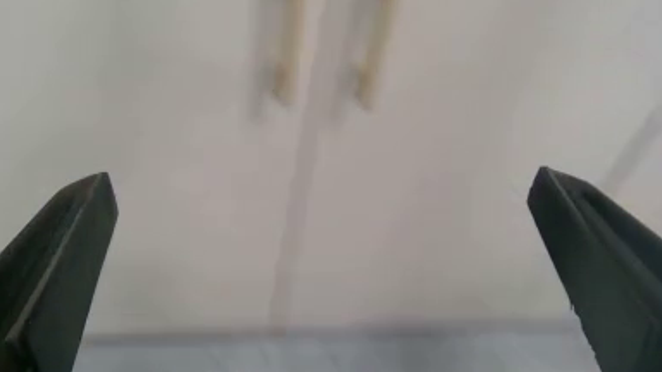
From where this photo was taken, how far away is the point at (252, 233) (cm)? about 69.0 cm
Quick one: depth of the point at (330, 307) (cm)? about 83.9 cm
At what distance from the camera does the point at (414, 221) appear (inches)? about 28.7 in
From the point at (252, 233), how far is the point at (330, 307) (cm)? about 21.5 cm
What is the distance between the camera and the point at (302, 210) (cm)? about 67.8 cm
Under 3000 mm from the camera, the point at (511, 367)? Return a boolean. true
